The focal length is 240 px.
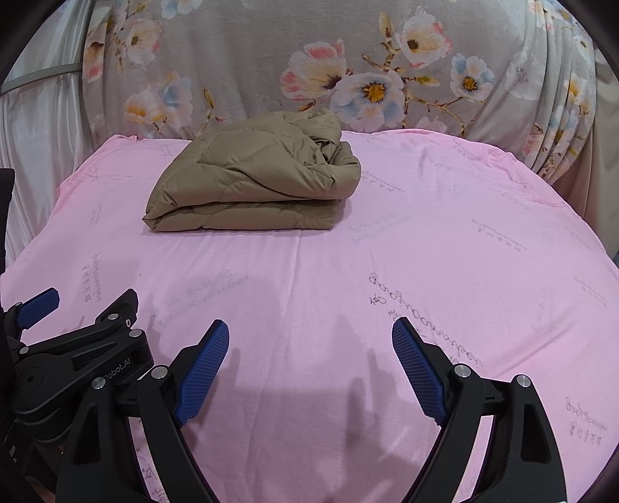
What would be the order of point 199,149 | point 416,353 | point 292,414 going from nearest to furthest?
point 416,353 → point 292,414 → point 199,149

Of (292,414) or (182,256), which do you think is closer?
(292,414)

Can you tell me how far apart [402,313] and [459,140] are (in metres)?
0.685

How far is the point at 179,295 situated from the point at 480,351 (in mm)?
252

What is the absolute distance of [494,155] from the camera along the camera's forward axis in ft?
1.770

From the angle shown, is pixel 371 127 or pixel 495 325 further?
pixel 371 127

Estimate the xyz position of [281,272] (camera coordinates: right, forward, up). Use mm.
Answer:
(-26, 211, -11)

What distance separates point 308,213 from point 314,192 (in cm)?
3.1

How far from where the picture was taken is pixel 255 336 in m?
0.160

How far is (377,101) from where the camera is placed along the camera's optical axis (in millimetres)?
547

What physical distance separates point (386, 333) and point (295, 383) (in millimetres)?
73

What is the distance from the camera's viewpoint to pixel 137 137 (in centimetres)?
58.5

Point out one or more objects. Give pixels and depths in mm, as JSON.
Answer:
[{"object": "coat", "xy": [255, 178], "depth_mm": 224}]

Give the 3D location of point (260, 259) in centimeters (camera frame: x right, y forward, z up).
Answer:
(-4.8, 22.4, 0.1)

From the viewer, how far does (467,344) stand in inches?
5.79

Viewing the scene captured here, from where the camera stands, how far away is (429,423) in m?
0.107

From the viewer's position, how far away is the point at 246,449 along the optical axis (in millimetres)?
99

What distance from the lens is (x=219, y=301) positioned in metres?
0.183
